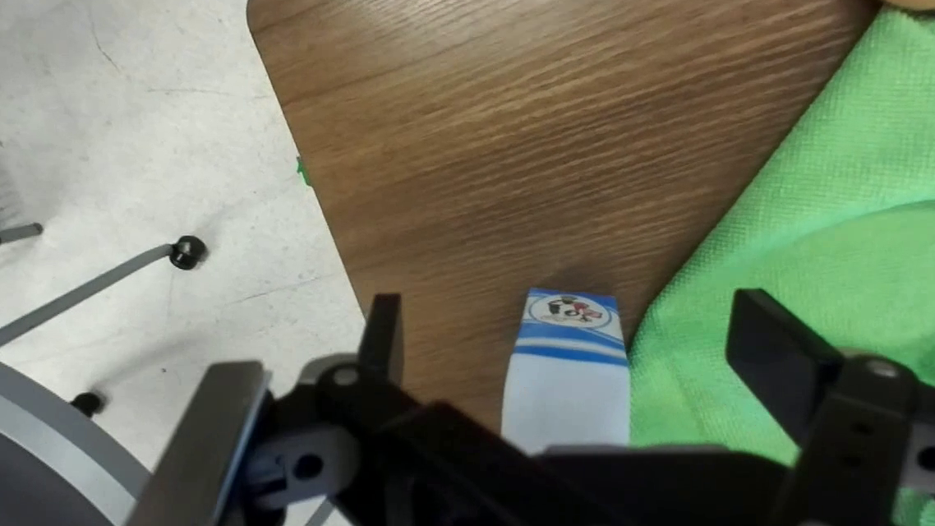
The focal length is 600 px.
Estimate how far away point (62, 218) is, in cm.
112.4
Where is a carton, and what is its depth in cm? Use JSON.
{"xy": [568, 386], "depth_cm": 18.1}
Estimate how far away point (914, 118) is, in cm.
20.4
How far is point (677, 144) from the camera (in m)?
0.241
